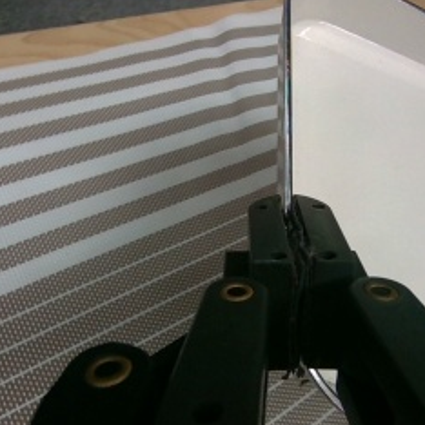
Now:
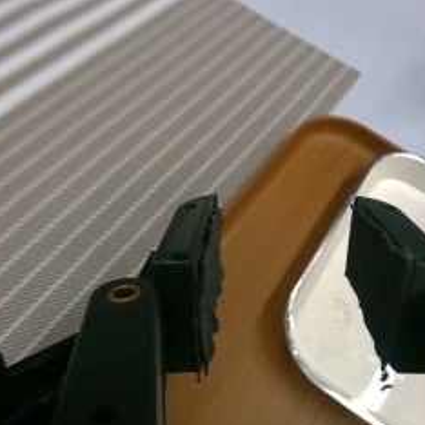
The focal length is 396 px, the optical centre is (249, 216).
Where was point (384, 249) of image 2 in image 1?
on the gripper
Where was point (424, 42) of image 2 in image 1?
out of view
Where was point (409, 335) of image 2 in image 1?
on the gripper
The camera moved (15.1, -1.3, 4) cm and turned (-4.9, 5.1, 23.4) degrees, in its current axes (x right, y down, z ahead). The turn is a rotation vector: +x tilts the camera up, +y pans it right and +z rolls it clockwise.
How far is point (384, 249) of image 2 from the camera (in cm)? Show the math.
Same point in image 1: it moves with the camera, so can't triangulate
Depth by eye ≈ 8.5 cm
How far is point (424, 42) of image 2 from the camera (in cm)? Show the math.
Same point in image 1: out of view, so can't triangulate
Depth by eye ≈ 33.6 cm
